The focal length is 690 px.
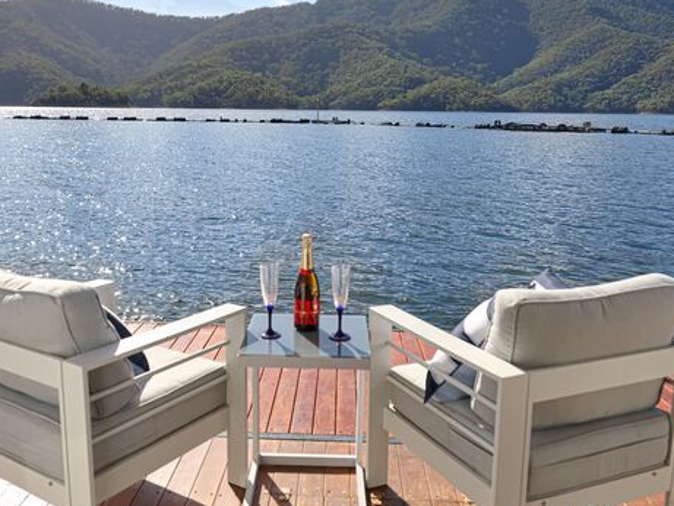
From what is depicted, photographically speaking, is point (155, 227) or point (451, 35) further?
point (451, 35)

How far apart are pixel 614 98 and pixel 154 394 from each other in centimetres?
6706

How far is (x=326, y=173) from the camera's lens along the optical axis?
78.8ft

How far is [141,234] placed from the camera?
12179 millimetres

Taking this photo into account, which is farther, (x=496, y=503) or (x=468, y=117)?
(x=468, y=117)

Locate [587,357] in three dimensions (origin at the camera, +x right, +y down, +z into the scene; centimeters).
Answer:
(61, 26, 175)

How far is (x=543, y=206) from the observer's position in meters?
16.3

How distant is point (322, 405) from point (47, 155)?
30553 mm

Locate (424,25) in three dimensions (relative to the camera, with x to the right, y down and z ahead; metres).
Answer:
(8.98, -23.41, 72.14)

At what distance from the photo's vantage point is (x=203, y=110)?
215ft

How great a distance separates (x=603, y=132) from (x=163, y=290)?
49399 millimetres

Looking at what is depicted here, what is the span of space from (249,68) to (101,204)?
53.9 m

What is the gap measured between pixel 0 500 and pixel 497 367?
160cm

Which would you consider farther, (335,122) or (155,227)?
(335,122)

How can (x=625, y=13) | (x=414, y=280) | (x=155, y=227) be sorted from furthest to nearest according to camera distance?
1. (x=625, y=13)
2. (x=155, y=227)
3. (x=414, y=280)

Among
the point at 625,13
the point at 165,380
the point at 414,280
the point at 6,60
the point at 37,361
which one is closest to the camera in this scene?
the point at 37,361

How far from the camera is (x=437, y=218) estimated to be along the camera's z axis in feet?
47.1

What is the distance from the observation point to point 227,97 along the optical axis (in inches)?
2532

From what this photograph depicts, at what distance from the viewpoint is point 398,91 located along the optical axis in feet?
215

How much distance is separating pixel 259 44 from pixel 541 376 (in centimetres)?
7122

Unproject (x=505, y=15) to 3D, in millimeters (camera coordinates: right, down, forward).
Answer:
(17459, -24765, 73526)

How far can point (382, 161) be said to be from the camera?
94.0 feet

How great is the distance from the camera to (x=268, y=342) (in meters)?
2.21
